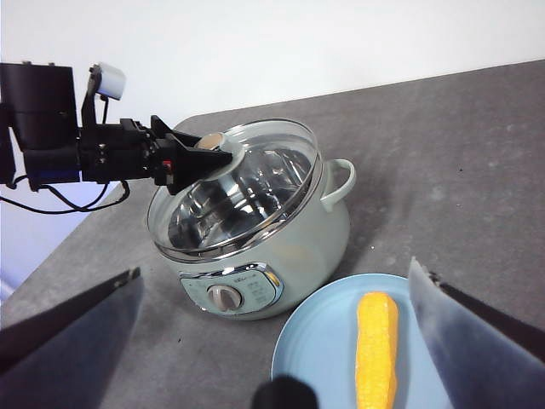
**Question:** How far is the corn at (x=377, y=308) from the fingertips, broken down into sideways, up-down and forward-back in mm?
**Answer:** Right 101 mm, down 171 mm, forward 213 mm.

**Question:** What is the two-direction offset between the gripper axis and the plate at (x=315, y=351) in mm?
**Answer:** Right 41 mm, down 234 mm.

**Question:** What is the projected distance from the fingertips to the plate at (x=315, y=351) along the approach direction in mm?
**Answer:** 222 mm.

